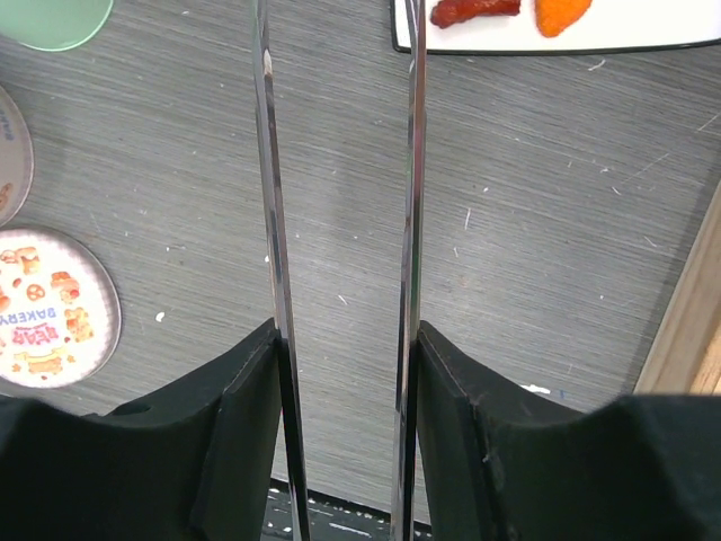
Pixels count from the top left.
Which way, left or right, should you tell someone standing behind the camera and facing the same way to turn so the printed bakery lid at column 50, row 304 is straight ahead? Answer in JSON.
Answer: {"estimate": "left"}
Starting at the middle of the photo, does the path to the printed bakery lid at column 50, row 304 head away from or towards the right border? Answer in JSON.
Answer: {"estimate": "away from"}
